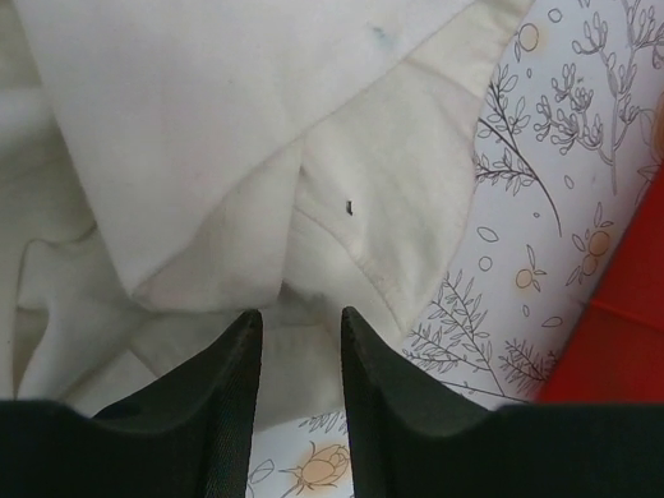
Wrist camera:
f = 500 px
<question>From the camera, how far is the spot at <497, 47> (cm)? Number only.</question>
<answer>17.1</answer>
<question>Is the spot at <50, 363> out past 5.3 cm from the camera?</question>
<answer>Yes.</answer>
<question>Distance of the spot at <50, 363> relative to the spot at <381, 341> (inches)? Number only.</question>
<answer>3.0</answer>
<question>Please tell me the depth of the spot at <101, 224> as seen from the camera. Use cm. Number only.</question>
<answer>9.4</answer>
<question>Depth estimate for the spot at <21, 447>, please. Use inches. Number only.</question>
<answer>1.2</answer>
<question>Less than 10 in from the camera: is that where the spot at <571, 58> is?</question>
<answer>Yes.</answer>
